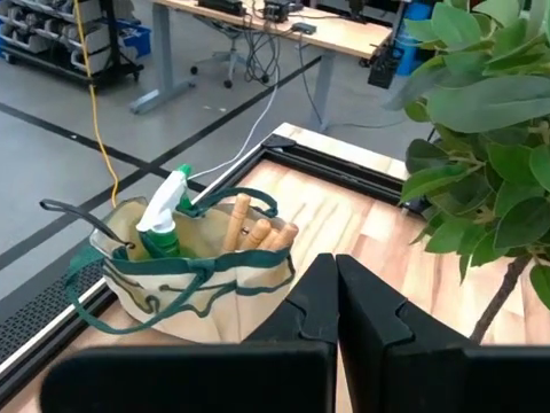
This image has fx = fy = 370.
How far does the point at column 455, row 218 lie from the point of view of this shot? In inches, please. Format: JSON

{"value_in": 8}

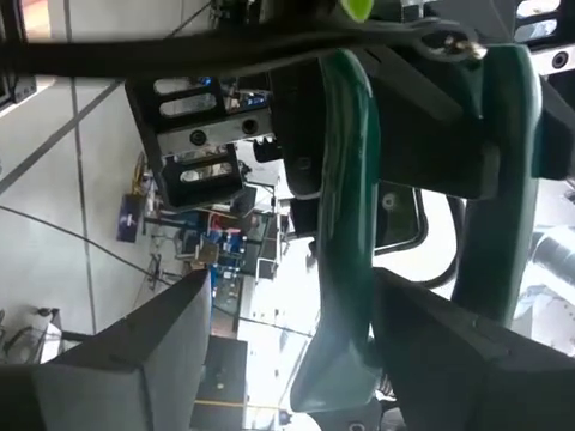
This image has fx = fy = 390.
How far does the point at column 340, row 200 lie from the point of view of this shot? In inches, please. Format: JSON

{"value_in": 3}

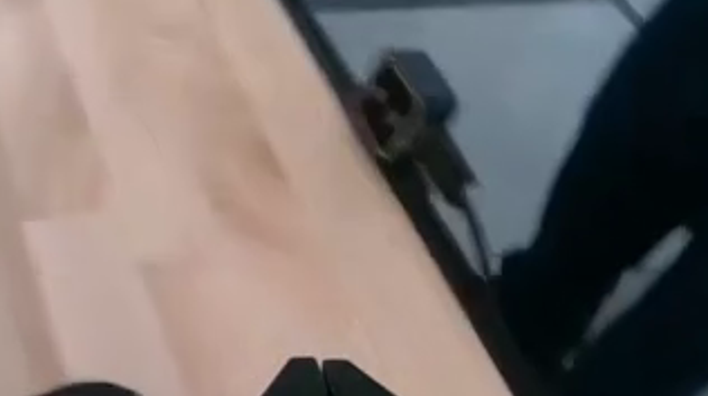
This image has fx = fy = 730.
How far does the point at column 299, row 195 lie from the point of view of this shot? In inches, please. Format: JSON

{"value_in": 15}

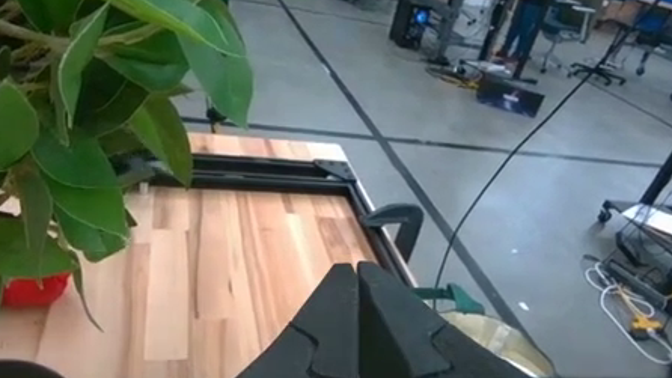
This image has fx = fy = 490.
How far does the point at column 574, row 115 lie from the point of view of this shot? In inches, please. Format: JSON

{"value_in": 183}

